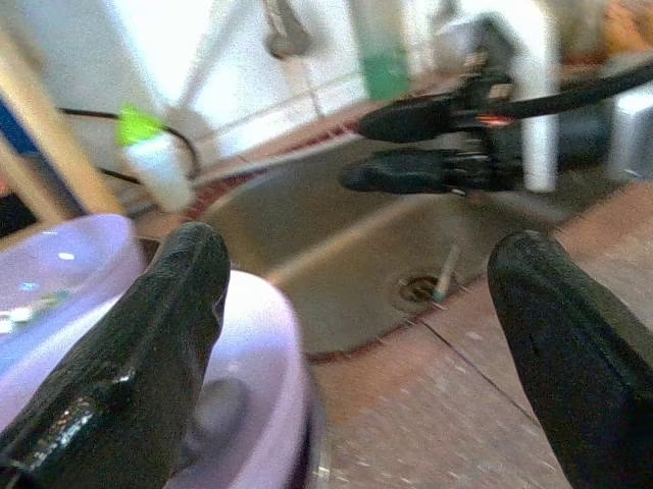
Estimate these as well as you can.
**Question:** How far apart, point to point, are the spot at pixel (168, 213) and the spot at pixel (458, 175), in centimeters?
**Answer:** 33.4

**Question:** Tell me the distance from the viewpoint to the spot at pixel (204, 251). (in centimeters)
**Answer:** 8.7

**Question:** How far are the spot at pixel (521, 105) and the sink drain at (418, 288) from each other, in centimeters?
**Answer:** 32.0

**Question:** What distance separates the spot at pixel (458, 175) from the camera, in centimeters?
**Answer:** 21.9

